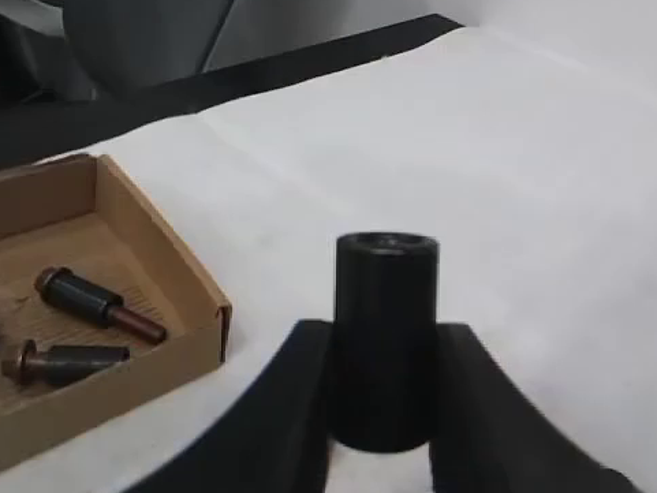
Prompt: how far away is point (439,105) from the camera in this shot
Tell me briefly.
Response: The scene depth at point (439,105) is 58.2 cm.

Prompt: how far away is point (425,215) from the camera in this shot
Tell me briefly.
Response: The scene depth at point (425,215) is 45.6 cm.

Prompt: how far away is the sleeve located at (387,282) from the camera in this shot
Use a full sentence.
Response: The scene depth at the sleeve located at (387,282) is 10.1 cm.

